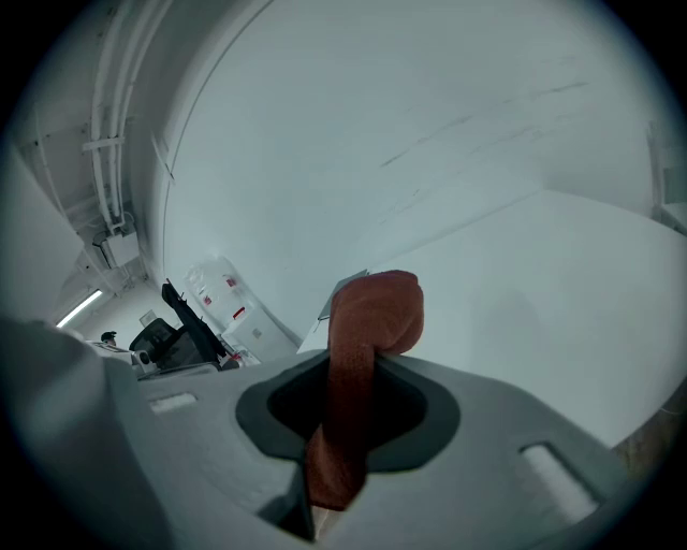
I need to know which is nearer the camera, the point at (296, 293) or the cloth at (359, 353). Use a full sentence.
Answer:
From the camera's viewpoint, the closer of the point at (296, 293) and the cloth at (359, 353) is the cloth at (359, 353).
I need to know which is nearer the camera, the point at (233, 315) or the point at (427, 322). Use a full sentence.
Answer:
From the camera's viewpoint, the closer of the point at (233, 315) and the point at (427, 322) is the point at (427, 322).
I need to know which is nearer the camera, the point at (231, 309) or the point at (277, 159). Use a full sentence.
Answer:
From the camera's viewpoint, the closer of the point at (231, 309) and the point at (277, 159) is the point at (277, 159).
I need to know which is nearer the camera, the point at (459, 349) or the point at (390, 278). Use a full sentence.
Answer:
From the camera's viewpoint, the closer of the point at (459, 349) and the point at (390, 278) is the point at (390, 278).
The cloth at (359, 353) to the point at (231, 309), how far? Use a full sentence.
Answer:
The cloth at (359, 353) and the point at (231, 309) sit about 1.278 metres from each other.
